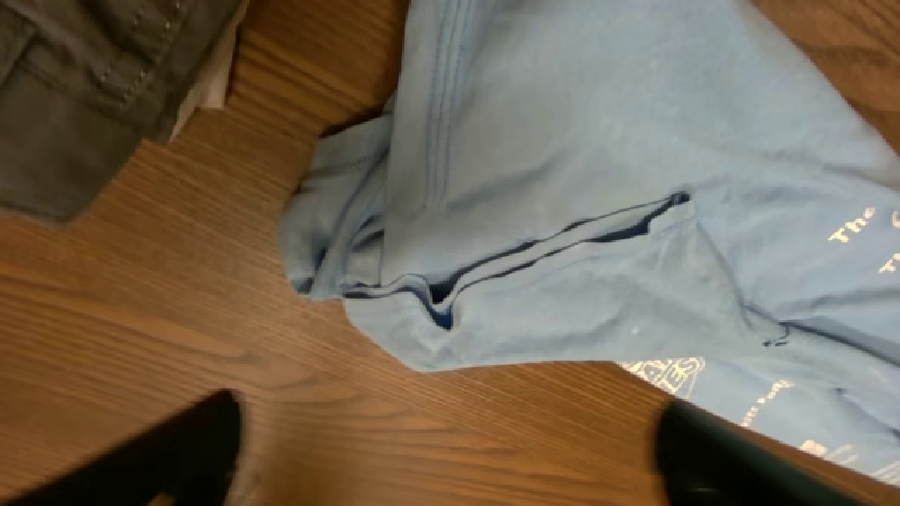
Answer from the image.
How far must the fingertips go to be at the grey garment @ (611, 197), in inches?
Estimated at 5.8in.
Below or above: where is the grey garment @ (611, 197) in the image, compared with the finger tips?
In the image, the grey garment @ (611, 197) is above the finger tips.
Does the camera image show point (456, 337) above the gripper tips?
Yes.
